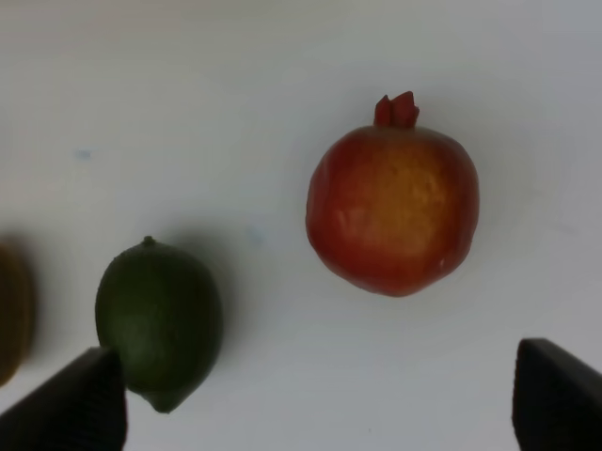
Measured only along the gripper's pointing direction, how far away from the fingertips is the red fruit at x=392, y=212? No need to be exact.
0.12 m.
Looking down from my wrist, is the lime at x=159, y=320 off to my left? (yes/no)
Yes.
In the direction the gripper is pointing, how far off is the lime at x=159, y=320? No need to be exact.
0.12 m.
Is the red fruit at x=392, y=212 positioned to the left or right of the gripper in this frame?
Right.
